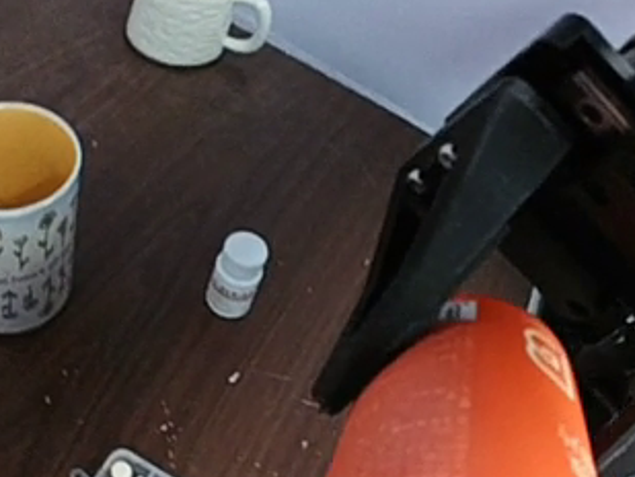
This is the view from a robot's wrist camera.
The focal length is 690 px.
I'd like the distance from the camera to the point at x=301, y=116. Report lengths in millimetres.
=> 659
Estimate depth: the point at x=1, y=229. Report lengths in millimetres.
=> 342
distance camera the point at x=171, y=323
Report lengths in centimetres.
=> 46.7
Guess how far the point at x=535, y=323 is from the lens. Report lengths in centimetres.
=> 14.9
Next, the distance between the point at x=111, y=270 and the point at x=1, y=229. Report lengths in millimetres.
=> 141
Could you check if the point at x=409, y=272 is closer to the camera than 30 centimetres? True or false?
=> True
